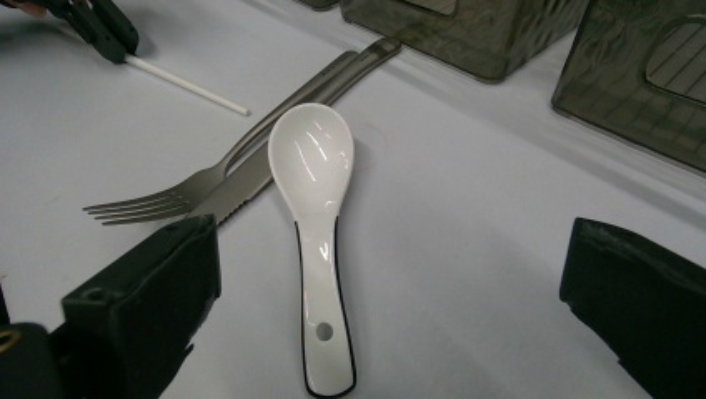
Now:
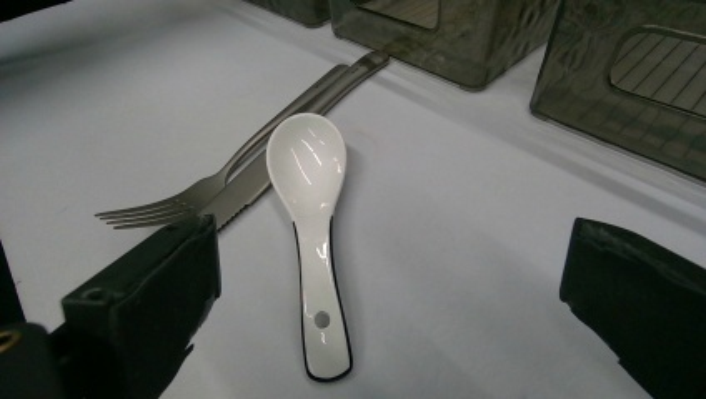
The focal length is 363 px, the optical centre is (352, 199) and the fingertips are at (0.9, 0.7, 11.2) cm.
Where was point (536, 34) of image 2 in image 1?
[561, 22]
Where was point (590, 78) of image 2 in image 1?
[619, 72]
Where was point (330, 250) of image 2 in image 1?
[334, 252]
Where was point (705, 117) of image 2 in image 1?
out of view
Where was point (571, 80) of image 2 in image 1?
[598, 74]
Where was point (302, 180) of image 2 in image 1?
[306, 176]
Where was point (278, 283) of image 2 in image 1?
[279, 286]
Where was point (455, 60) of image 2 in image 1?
[472, 50]
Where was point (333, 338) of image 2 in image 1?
[336, 352]
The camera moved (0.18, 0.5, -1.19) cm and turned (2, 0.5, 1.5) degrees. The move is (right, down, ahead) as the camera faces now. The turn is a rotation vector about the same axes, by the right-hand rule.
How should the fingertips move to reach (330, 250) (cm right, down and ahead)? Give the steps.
Match in image 1: (334, 252)
Lens distortion: small
Without the rotation = (334, 252) rotated by (-2, -0.5, -1.5) degrees = (332, 266)
Disparity in y = 266 - 250 = 16 px
Pixels from centre = 266 - 199 = 67 px
Depth = (focal length * move down - pixels from centre * move ahead) / disparity = (363 * 0.5 - 67 * (-1.19)) / 16 = (181.5 - (-79.73)) / 16 = 261.23 / 16 = 16.3 cm
Right of the camera = (x - centre x) * depth / focal length = (330 - 352) * 16.3 / 363 = -1.0 cm
Down from the camera = (y - centre y) * depth / focal length = (250 - 199) * 16.3 / 363 = 2.3 cm
Offset = (right, down, depth) - fingertips = (-1.0, 2.3, 16.3) - (0.9, 0.7, 11.2) = (-1.9, 1.6, 5.1) cm
Would closing now pinch that exact spot? no
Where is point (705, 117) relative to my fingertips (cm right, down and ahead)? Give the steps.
Match in image 1: out of view, so can't triangulate
Depth by eye ≈ 16.4 cm
Right of the camera = (x - centre x) * depth / focal length = (705 - 352) * 16.4 / 363 = 15.9 cm
Down from the camera = (y - centre y) * depth / focal length = (117 - 199) * 16.4 / 363 = -3.7 cm
Offset = (right, down, depth) - fingertips = (15.9, -3.7, 16.4) - (0.9, 0.7, 11.2) = (15.0, -4.4, 5.2) cm
Would closing now pinch that exact spot? no
